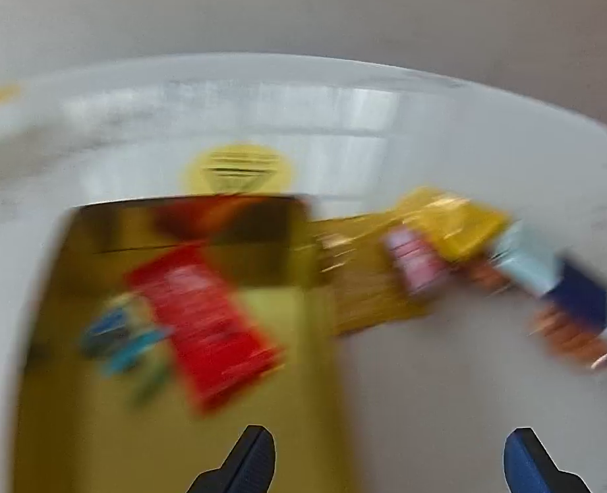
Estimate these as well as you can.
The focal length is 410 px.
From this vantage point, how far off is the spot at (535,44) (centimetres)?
About 111.3 centimetres.
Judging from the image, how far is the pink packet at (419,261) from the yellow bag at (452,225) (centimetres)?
About 4.9 centimetres.
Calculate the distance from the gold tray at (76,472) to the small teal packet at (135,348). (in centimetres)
About 8.4 centimetres.
